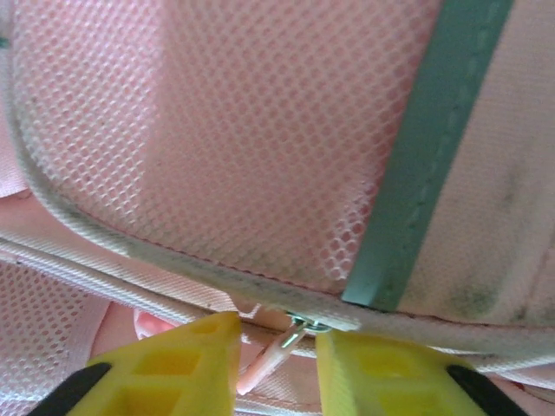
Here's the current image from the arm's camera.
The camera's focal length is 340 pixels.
Operator: What is the true 3D distance from the spot at (227, 271) to the spot at (279, 80), in mm? Format: JSON
Robot: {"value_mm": 38}
Operator: which one closer to camera, the spot at (107, 287) or the spot at (315, 296)? Format: JSON
Robot: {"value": "spot at (315, 296)"}
Operator: Give me the depth of the spot at (297, 116). Give it in mm. Format: JSON
Robot: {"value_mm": 62}
Operator: In this picture, how far from the camera is the spot at (279, 80), in mm? Format: JSON
Robot: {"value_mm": 62}
Operator: In this picture, how far from the camera is the spot at (355, 254), in mm? Format: JSON
Robot: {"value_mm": 65}
Operator: What's the z-distance of the spot at (268, 388) from the camera, in mm? Format: JSON
Robot: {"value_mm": 107}
Operator: Please tell me the depth of the spot at (227, 271) as seen from the camera. Give it in mm. Format: JSON
Robot: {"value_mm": 67}
